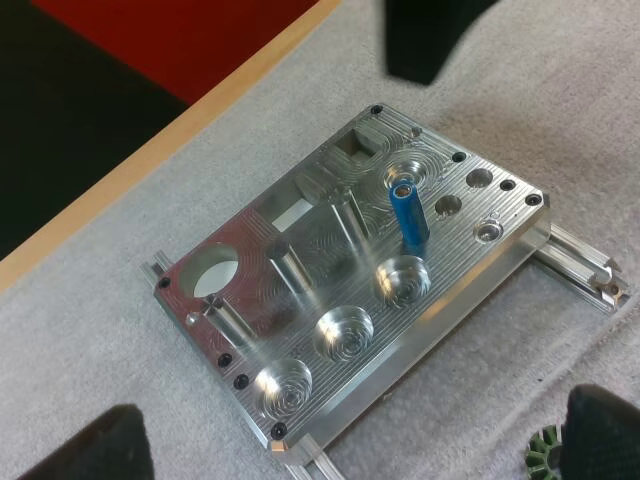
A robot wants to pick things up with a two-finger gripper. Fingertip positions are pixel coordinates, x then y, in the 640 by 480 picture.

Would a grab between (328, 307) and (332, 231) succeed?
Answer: No

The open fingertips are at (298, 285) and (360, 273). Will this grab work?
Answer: No

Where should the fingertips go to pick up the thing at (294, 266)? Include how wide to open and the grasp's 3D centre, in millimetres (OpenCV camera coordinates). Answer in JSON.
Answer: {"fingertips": [[270, 289], [318, 258]], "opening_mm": 39, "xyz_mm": [-26, 16, 419]}

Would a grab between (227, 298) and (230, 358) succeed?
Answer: Yes

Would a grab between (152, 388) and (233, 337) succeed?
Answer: No

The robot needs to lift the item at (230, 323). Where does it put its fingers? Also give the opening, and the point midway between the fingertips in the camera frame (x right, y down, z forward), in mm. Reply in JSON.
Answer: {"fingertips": [[206, 331], [257, 323]], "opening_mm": 37, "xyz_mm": [-67, 51, 408]}

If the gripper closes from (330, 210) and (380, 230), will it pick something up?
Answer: Yes

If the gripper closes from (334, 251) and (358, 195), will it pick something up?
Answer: Yes

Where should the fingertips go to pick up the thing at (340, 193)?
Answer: [[327, 235], [377, 212]]

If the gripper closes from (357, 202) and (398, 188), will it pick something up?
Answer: No

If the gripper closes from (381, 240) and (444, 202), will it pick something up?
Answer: Yes

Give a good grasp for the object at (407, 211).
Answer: [[383, 228], [438, 209]]

